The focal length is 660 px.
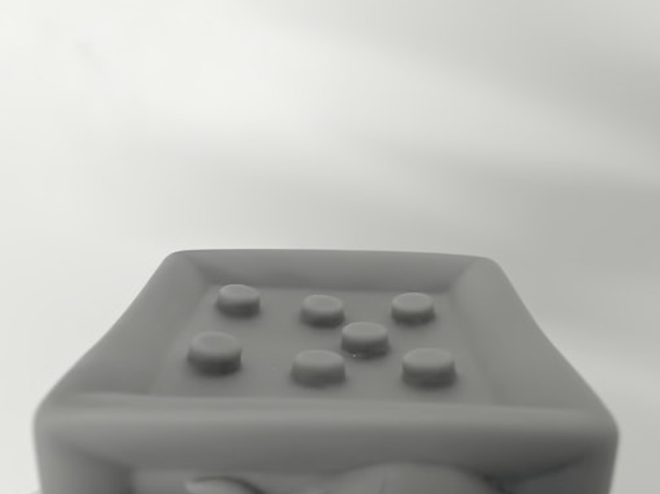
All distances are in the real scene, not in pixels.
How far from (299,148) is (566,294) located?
0.390 ft

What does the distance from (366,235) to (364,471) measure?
17.9 centimetres

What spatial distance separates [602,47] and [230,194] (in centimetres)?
14.6

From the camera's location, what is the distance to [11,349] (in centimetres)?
25.4

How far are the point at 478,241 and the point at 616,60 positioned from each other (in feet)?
0.270

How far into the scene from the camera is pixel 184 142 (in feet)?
0.778

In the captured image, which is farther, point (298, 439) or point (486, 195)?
point (486, 195)

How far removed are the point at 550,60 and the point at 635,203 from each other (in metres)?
0.064

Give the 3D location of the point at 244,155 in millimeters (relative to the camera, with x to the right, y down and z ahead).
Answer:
(-31, -33, 238)

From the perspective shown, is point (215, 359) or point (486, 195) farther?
point (486, 195)

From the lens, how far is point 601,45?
237 millimetres

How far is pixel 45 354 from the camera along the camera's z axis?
0.254m

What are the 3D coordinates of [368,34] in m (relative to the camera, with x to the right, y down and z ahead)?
(0.013, -0.075, 0.232)

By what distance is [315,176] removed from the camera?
24.0 centimetres

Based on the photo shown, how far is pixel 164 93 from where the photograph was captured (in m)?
0.233

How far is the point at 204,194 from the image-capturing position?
241mm

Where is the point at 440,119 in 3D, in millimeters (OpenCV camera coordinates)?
(40, -46, 240)

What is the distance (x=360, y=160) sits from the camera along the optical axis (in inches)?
9.47

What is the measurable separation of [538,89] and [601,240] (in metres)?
0.063

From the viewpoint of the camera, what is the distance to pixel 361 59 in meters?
0.234

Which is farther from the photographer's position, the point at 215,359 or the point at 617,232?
the point at 617,232
